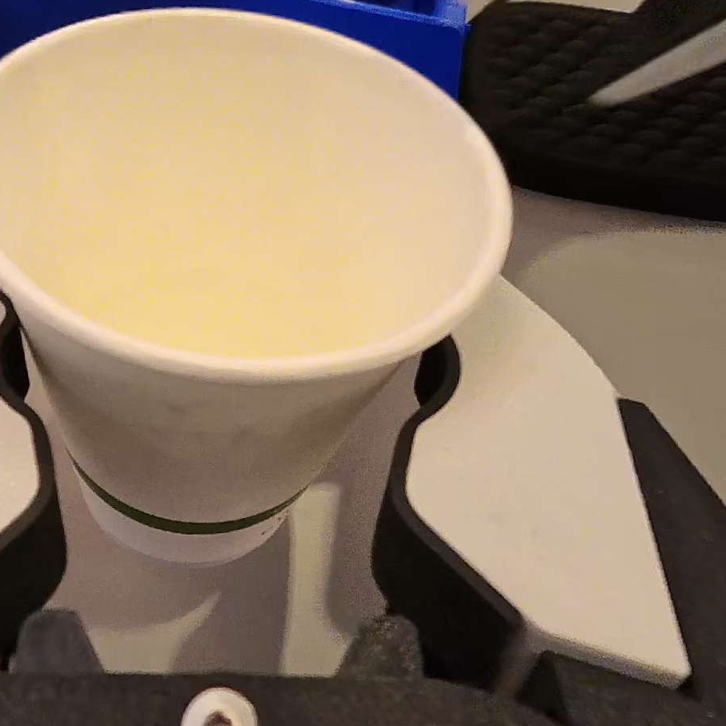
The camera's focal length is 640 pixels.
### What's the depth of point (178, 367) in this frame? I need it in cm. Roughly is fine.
Approx. 7 cm.

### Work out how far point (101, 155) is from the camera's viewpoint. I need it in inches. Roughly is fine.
Approx. 5 in.

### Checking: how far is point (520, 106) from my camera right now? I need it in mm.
Approx. 347 mm.

